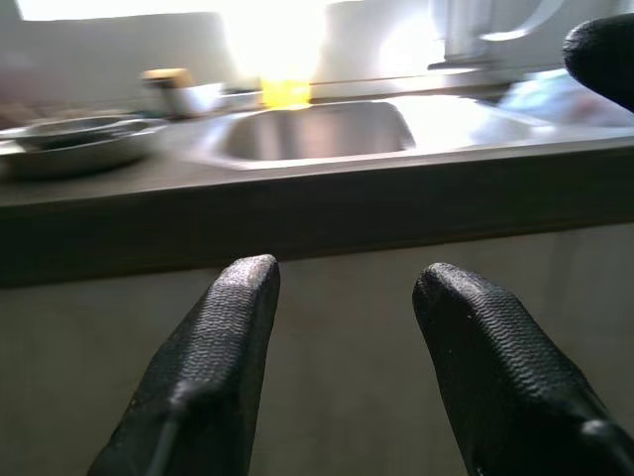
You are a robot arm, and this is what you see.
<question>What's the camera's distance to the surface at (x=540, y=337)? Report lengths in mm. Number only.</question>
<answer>67</answer>
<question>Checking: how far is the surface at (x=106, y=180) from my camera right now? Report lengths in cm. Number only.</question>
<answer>41</answer>
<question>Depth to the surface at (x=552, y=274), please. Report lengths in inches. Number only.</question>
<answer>19</answer>
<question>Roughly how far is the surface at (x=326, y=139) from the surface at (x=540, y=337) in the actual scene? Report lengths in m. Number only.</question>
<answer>0.83</answer>
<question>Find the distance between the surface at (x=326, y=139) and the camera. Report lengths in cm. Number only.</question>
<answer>86</answer>
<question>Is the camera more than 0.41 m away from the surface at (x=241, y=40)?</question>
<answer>Yes</answer>
